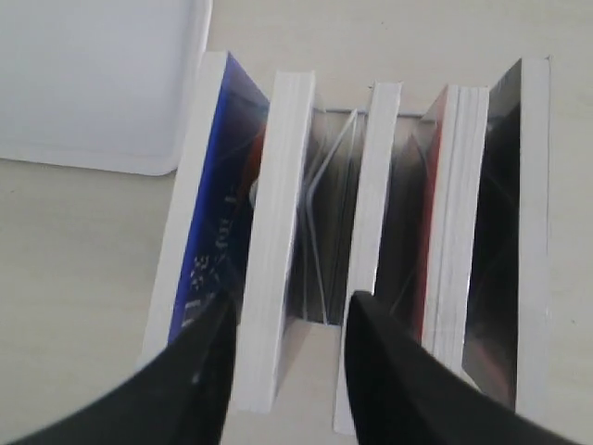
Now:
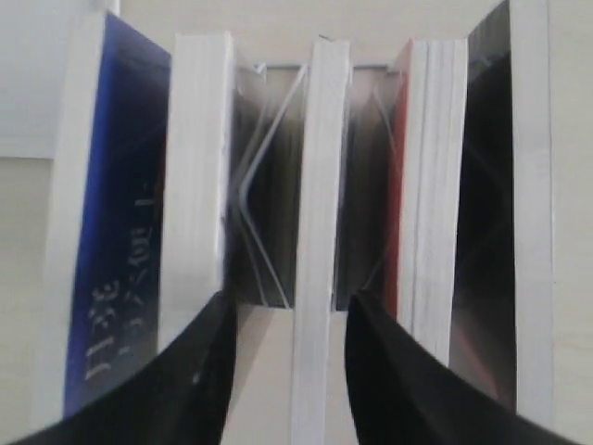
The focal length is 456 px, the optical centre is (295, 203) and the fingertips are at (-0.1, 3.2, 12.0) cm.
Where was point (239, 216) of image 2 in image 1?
[304, 218]
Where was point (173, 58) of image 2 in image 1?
[273, 89]
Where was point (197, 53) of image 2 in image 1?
[290, 87]
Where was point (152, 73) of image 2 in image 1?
[246, 104]
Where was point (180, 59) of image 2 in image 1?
[277, 90]
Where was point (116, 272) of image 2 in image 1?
[208, 248]
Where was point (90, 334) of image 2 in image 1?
[189, 291]
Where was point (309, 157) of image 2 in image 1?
[364, 176]
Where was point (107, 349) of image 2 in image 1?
[196, 309]
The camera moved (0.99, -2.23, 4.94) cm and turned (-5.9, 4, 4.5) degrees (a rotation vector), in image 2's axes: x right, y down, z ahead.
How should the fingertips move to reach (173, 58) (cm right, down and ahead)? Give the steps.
Same point in image 1: (273, 89)
Lens distortion: small
Without the rotation = (273, 89) rotated by (5.9, -4, -4.5) degrees = (229, 40)
Parallax in x = 229 - 173 = 56 px
Pixels from centre = 229 - 295 = -66 px
Depth = (focal length * move right - pixels from centre * move ahead) / parallax = (456 * 0.99 - (-66) * 4.94) / 56 = (451.44 - (-326.04)) / 56 = 777.48 / 56 = 13.9 cm
Right of the camera = (x - centre x) * depth / focal length = (173 - 295) * 13.9 / 456 = -3.7 cm
Down from the camera = (y - centre y) * depth / focal length = (58 - 203) * 13.9 / 456 = -4.4 cm
From the fingertips = (right, down, depth) - fingertips = (-3.7, -4.4, 13.9) - (-0.1, 3.2, 12.0) = (-3.6, -7.6, 1.9) cm
If I closed now, would that point be between the fingertips? no
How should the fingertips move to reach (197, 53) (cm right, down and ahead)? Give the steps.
Same point in image 1: (290, 87)
Lens distortion: small
Without the rotation = (290, 87) rotated by (5.9, -4, -4.5) degrees = (246, 37)
Parallax in x = 246 - 197 = 49 px
Pixels from centre = 246 - 295 = -49 px
Depth = (focal length * move right - pixels from centre * move ahead) / parallax = (456 * 0.99 - (-49) * 4.94) / 49 = (451.44 - (-242.06)) / 49 = 693.5 / 49 = 14.2 cm
Right of the camera = (x - centre x) * depth / focal length = (197 - 295) * 14.2 / 456 = -3.1 cm
Down from the camera = (y - centre y) * depth / focal length = (53 - 203) * 14.2 / 456 = -4.7 cm
From the fingertips = (right, down, depth) - fingertips = (-3.1, -4.7, 14.2) - (-0.1, 3.2, 12.0) = (-3.0, -7.9, 2.2) cm
If I closed now, would that point be between the fingertips? no
